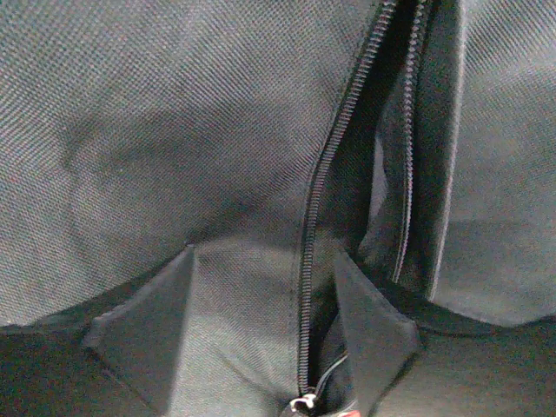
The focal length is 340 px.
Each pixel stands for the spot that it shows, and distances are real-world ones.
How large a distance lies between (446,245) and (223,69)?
12.2 cm

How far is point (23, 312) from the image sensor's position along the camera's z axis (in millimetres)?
120

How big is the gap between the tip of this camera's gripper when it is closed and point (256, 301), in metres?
0.020

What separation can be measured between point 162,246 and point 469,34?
0.127 meters

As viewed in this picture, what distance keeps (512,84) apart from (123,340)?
0.471 ft

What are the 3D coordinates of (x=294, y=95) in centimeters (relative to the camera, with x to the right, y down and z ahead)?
(0.5, -3.8, 11.0)

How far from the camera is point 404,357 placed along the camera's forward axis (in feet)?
0.216

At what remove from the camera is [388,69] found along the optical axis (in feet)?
0.363

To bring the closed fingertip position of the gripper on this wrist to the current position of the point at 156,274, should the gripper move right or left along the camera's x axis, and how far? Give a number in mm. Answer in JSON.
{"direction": "left", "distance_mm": 33}

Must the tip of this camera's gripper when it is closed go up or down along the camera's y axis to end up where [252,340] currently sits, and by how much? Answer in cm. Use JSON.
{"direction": "down", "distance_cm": 4.1}

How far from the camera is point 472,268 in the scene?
0.530ft

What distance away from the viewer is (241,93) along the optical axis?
0.107 m

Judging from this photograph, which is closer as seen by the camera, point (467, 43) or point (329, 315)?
point (467, 43)

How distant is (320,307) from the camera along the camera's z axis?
0.510 ft

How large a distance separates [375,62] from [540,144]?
7.7 centimetres

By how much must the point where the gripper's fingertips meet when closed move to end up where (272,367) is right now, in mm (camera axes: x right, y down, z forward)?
(2, 58, 19)

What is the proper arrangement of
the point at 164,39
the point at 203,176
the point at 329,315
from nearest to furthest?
1. the point at 164,39
2. the point at 203,176
3. the point at 329,315

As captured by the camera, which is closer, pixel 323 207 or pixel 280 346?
pixel 323 207

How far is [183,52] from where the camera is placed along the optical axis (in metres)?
0.099

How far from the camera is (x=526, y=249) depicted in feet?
0.516

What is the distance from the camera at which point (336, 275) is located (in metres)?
0.144

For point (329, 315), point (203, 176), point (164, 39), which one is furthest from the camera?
point (329, 315)

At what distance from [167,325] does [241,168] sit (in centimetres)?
5.7

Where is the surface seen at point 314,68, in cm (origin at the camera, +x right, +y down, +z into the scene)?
(1.1, -4.6, 10.8)

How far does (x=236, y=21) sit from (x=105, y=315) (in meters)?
0.086

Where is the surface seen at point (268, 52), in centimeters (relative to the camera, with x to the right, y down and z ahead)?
(-0.4, -4.9, 10.3)

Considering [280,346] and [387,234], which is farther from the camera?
[280,346]
